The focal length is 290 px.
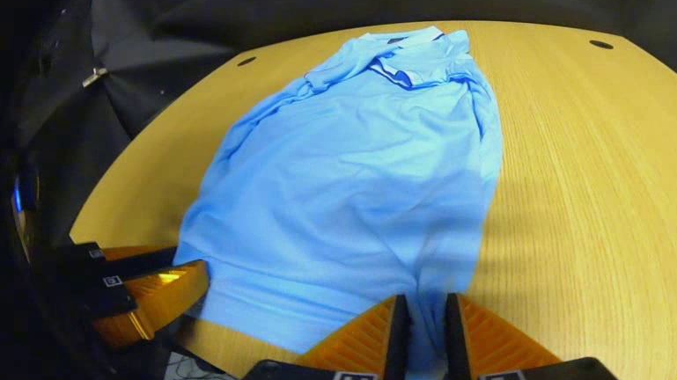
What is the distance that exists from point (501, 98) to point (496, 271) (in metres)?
0.221

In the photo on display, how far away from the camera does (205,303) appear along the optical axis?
7.53 inches

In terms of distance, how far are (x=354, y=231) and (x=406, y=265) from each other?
0.047 meters

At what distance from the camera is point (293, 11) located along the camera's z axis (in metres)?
0.606

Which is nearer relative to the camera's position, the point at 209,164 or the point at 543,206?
the point at 543,206

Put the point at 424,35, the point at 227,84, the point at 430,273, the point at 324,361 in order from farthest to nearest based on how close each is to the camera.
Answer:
the point at 227,84, the point at 424,35, the point at 430,273, the point at 324,361

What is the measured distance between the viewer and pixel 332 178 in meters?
0.240

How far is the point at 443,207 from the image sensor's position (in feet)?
0.605

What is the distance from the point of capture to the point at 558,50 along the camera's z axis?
31.4 centimetres

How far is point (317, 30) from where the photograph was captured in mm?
652

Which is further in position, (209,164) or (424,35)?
(424,35)

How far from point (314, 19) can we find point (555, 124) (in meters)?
0.667

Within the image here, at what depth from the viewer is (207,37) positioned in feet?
2.326

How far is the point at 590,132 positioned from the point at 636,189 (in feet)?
0.282

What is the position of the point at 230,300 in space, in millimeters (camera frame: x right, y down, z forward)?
(-87, 91, 188)

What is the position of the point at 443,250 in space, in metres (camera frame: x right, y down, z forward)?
(0.063, 0.043, 0.162)

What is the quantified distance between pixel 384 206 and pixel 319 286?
0.260 ft

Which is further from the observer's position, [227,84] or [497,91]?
[227,84]

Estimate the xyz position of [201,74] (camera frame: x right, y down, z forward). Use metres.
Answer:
(-0.492, -0.408, 0.793)

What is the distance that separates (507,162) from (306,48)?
0.569m

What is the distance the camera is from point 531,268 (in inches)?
5.30

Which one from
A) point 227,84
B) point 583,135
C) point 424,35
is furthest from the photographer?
point 227,84

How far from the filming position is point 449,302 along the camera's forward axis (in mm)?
123
